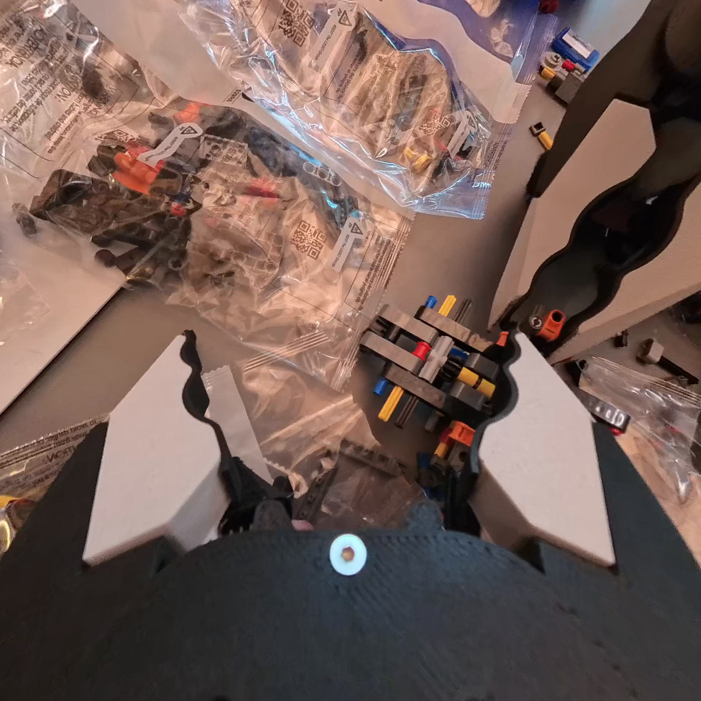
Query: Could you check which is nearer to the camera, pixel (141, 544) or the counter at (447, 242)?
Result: pixel (141, 544)
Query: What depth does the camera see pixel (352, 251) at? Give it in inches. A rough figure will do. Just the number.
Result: 7
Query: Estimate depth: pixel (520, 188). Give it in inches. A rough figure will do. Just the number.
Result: 8
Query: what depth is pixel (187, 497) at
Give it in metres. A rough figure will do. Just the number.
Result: 0.06
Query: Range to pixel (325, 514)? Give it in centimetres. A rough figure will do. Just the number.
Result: 14
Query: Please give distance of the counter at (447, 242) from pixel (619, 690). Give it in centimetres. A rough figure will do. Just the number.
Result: 19
